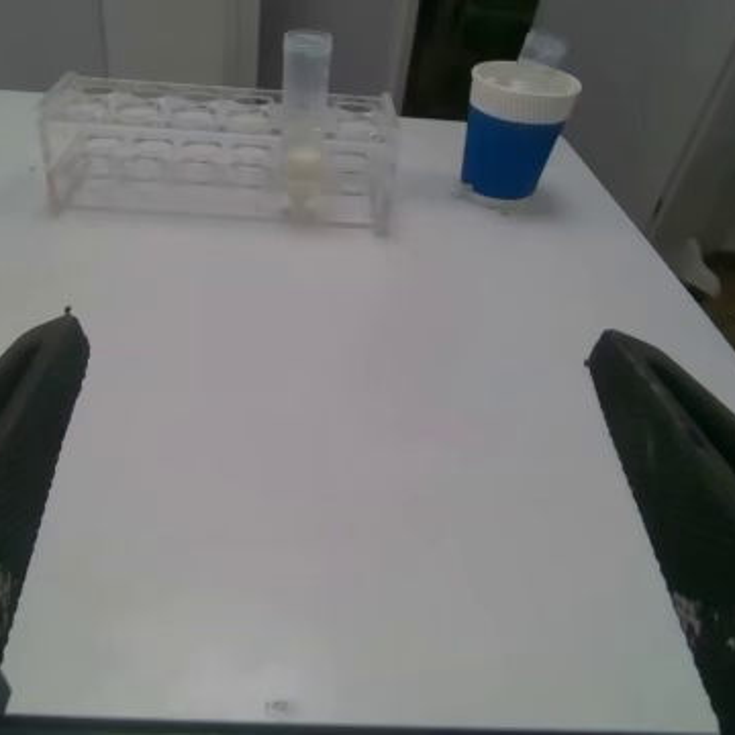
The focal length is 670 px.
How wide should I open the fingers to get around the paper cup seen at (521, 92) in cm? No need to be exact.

6 cm

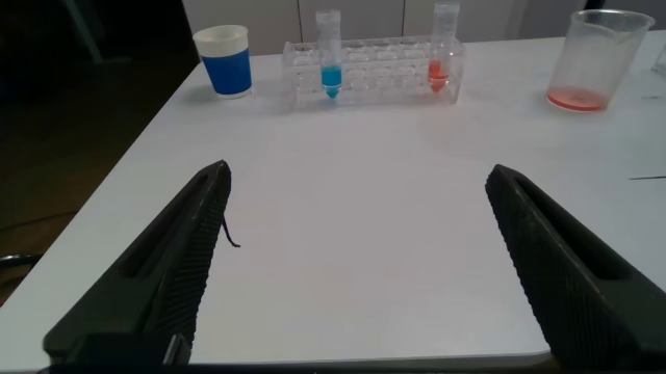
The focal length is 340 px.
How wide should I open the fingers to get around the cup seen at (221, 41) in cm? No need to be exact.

6 cm

